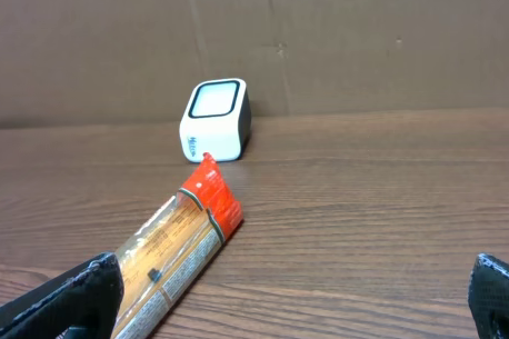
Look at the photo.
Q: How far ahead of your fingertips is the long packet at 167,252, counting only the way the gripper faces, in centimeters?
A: 16.1
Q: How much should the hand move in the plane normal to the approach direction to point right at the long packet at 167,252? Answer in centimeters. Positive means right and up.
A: -10.6, -13.7
